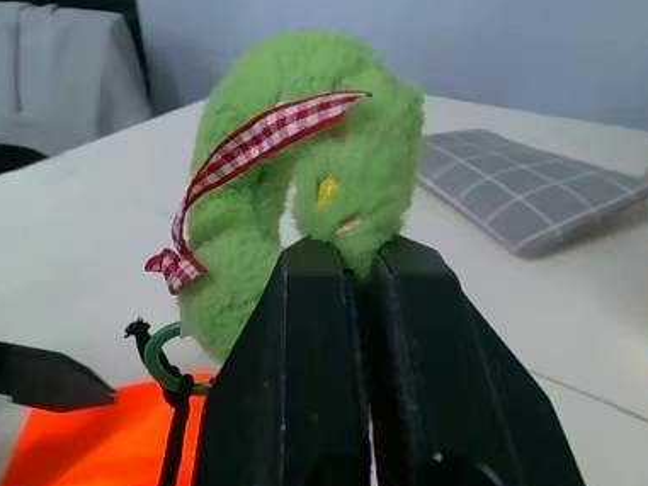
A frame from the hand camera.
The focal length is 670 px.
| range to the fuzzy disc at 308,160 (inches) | 4 |
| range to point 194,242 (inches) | 4 |
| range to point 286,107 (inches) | 4 |
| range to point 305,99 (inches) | 4 |
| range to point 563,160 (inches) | 22 |
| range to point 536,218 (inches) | 19 |
